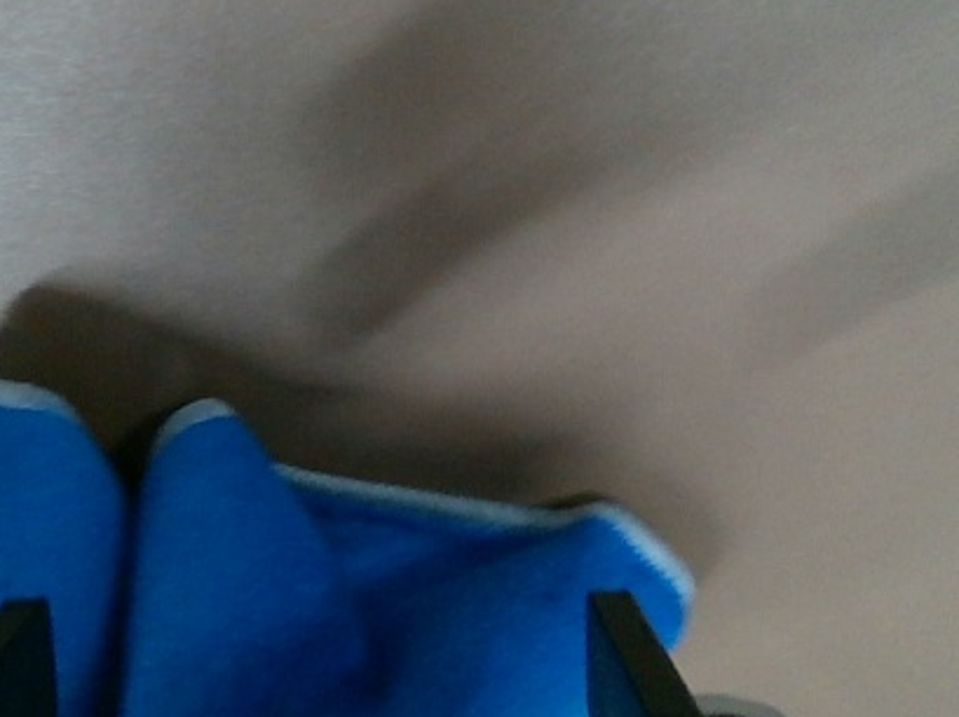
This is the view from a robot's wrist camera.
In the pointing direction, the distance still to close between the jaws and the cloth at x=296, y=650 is 16 millimeters.
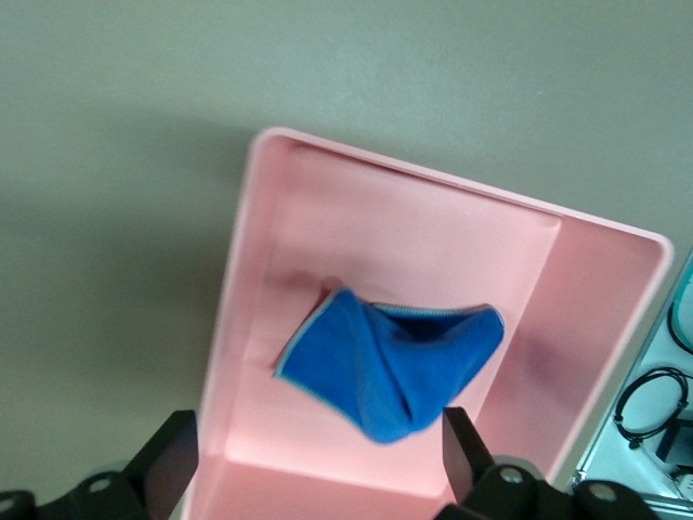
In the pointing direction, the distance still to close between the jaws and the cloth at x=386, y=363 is 116 millimeters.
